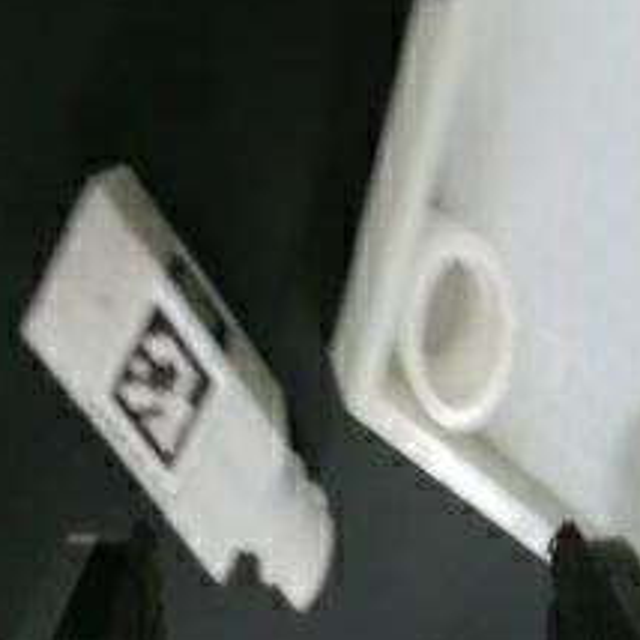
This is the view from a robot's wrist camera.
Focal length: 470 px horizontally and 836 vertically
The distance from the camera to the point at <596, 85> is 0.159 m.
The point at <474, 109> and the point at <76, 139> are 0.125 m apart.
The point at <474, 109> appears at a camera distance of 0.156 m.
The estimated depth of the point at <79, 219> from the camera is 0.119 m.
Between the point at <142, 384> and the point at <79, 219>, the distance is 0.028 m.
